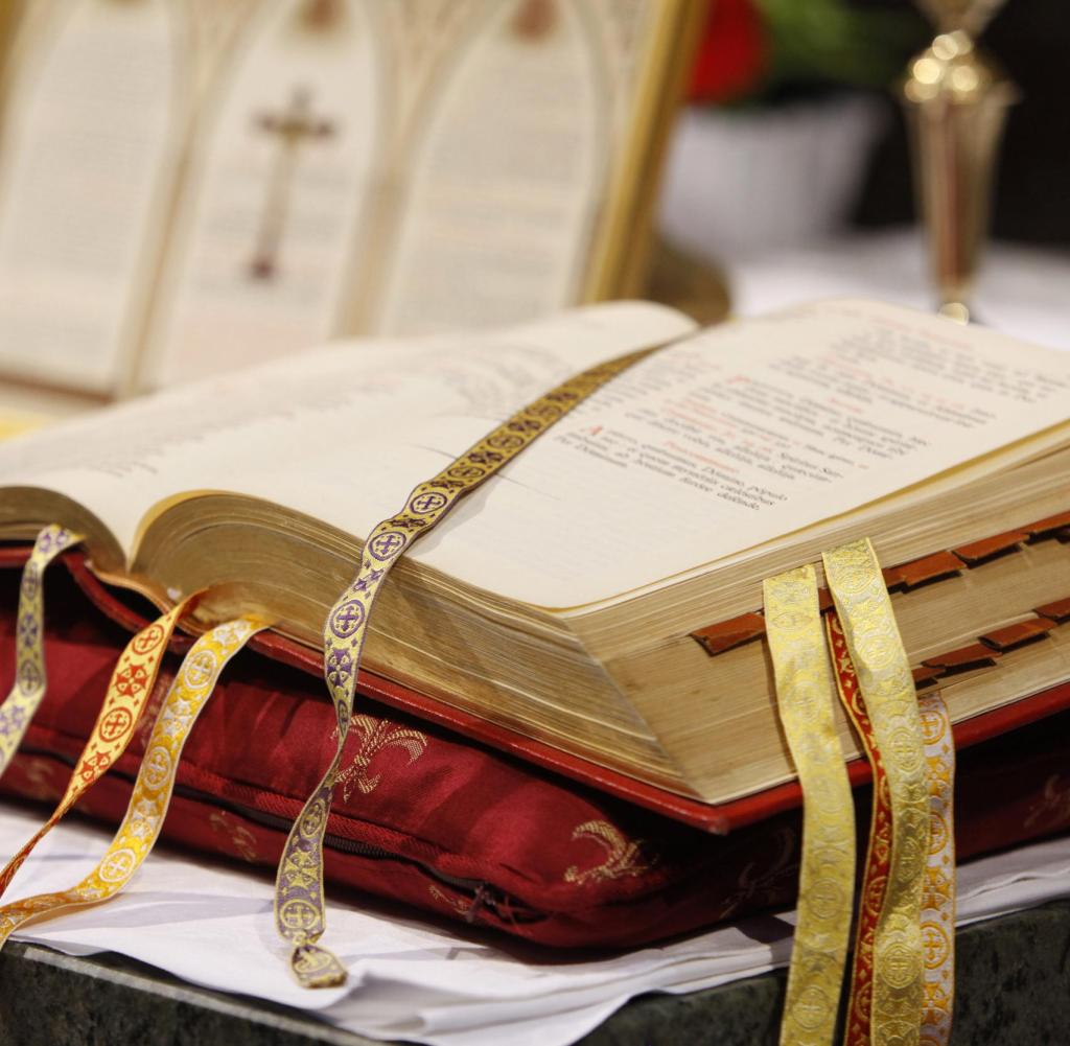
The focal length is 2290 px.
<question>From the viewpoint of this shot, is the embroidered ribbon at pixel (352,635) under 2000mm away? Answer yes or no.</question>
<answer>yes</answer>
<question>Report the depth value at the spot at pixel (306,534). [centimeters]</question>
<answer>94.3cm</answer>
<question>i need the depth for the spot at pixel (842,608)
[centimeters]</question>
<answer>91.7cm</answer>
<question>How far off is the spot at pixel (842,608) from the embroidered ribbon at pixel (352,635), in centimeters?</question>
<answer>19.6cm</answer>
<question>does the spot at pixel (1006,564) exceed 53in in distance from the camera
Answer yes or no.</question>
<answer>no</answer>
